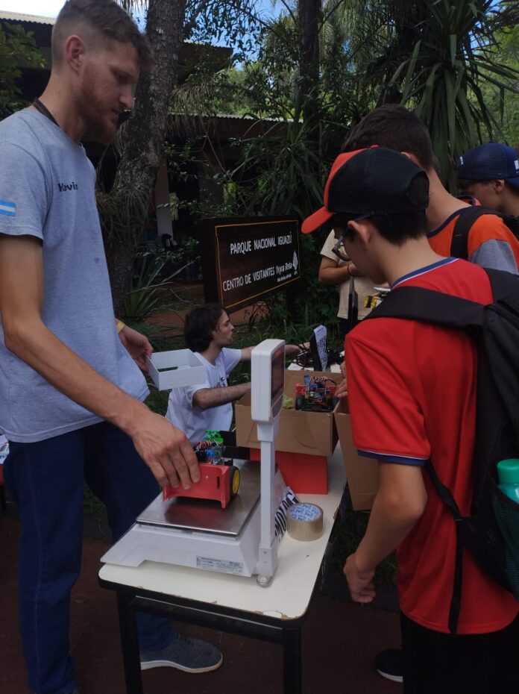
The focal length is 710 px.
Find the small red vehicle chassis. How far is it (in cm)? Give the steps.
Location: (209, 484)
Endpoints: (162, 495), (238, 478)
Size in pixels = sqrt((238 - 162)**2 + (495 - 478)**2) = 78 px
Real size ~ 16.3 cm
Depth = focal length * real size / size in pixels = 710 * 16.3 / 78 = 148.4 cm
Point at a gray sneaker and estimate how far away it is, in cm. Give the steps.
Location: (183, 656)
Endpoints: (140, 657), (222, 655)
Size in pixels = sqrt((222 - 140)**2 + (657 - 655)**2) = 82 px
Real size ~ 23.7 cm
Depth = focal length * real size / size in pixels = 710 * 23.7 / 82 = 205.2 cm
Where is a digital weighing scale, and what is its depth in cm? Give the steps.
Location: (210, 521)
Endpoints: (183, 563), (284, 342)
Size in pixels = sqrt((284 - 183)**2 + (563 - 342)**2) = 243 px
Real size ~ 49.8 cm
Depth = focal length * real size / size in pixels = 710 * 49.8 / 243 = 145.5 cm
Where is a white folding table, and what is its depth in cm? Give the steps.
Location: (231, 593)
Endpoints: (121, 629), (321, 564)
Size in pixels = sqrt((321 - 121)**2 + (629 - 564)**2) = 210 px
Real size ~ 43.3 cm
Depth = focal length * real size / size in pixels = 710 * 43.3 / 210 = 146.4 cm
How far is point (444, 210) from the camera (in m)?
1.847
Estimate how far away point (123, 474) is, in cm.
187.9
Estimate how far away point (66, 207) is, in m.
1.628
